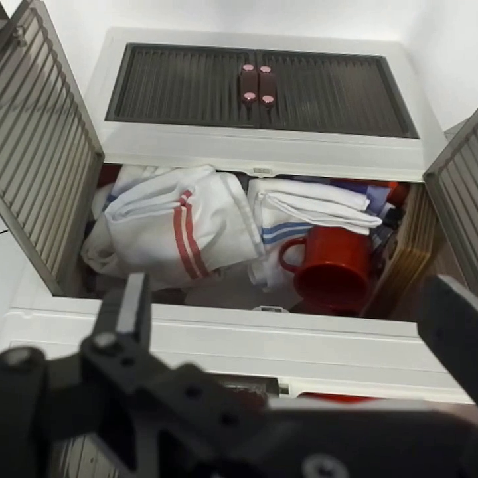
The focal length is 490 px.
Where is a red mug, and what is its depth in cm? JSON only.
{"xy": [332, 265], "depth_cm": 56.6}
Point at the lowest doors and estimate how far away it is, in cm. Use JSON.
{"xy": [255, 86], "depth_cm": 64.8}
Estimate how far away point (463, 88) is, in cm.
75.0
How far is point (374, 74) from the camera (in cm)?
68.3
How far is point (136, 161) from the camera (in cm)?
56.1
